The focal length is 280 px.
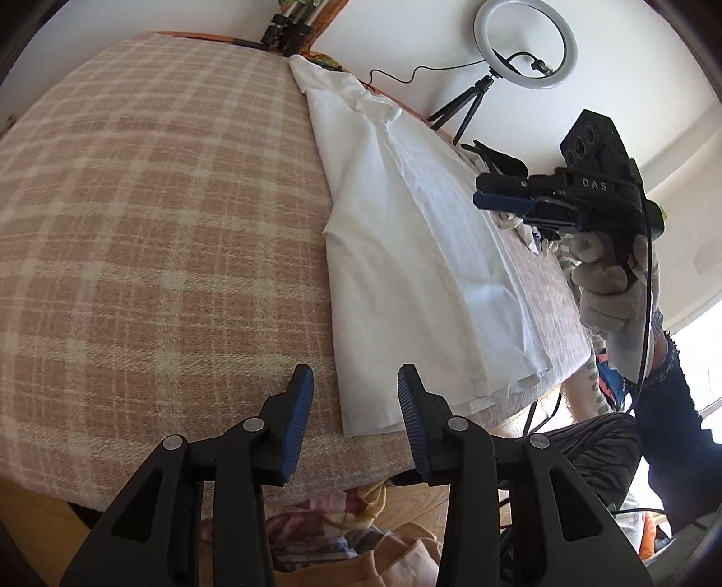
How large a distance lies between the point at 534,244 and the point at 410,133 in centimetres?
35.5

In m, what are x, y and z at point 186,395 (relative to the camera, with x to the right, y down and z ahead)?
(-0.072, 0.041, 0.097)

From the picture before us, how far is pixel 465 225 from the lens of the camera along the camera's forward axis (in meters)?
0.319

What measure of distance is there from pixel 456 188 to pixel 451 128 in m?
0.354

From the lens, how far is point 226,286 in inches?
5.09

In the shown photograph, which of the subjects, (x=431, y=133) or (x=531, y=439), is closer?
(x=531, y=439)

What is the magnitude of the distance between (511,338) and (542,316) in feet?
0.586

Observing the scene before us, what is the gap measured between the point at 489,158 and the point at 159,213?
0.588 metres

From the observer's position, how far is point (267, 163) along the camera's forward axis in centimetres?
18.5

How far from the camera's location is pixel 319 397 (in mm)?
130

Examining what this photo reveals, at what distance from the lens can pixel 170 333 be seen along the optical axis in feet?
0.341

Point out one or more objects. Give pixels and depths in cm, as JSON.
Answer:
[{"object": "shirt", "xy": [406, 235], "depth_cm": 22.2}, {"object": "tripod", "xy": [479, 90], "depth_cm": 44.9}, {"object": "floor", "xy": [423, 505], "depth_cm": 51.9}]

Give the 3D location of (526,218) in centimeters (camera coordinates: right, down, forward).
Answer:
(17.4, -8.2, 23.6)

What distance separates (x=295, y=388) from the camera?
0.323 ft

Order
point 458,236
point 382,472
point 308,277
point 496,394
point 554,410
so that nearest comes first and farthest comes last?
point 382,472
point 308,277
point 496,394
point 458,236
point 554,410

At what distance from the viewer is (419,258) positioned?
21.6cm

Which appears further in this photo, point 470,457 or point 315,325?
point 315,325

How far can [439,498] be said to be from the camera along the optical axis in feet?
1.810
